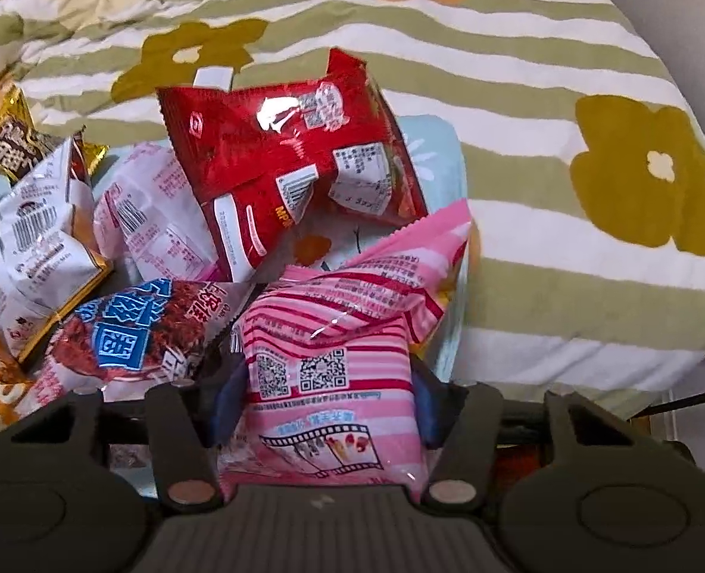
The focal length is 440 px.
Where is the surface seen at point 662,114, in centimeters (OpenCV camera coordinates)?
(46.6, -24.3, 50.3)

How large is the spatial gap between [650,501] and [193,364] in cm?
14.3

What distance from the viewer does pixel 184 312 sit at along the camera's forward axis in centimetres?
16.4

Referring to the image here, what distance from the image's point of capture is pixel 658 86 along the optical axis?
0.531 meters

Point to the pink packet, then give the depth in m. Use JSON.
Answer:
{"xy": [326, 363], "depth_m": 0.117}

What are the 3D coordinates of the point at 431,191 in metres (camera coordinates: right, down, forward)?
(0.048, -0.056, 0.258)

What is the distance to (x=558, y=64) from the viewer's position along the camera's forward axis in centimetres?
55.3

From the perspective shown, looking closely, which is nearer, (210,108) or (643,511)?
(643,511)

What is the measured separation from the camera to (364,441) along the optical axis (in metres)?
0.107

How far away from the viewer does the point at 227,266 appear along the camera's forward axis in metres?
0.226

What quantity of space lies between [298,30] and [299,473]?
0.654 meters

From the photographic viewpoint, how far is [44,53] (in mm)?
709

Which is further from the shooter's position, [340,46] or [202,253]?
[340,46]

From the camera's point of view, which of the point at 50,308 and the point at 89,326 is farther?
the point at 50,308

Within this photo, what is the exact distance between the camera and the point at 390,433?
108mm

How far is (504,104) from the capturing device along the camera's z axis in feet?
1.683

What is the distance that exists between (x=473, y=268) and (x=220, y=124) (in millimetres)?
307

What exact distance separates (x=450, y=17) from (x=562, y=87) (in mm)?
219
